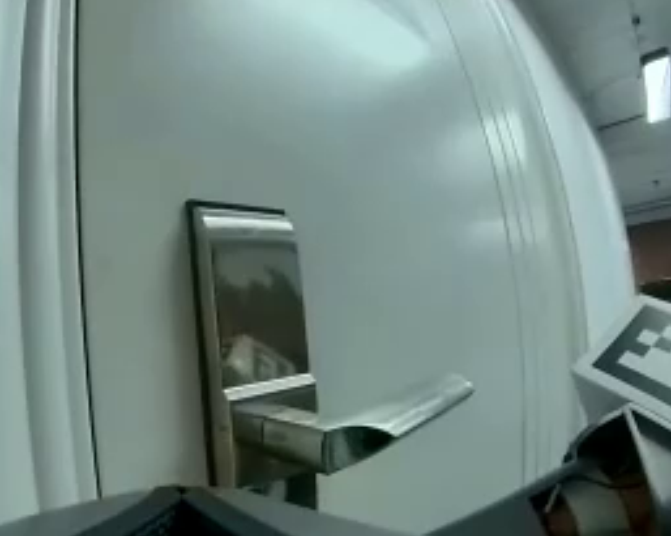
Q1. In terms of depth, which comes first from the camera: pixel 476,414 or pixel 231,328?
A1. pixel 231,328

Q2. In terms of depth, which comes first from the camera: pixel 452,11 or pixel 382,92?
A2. pixel 382,92

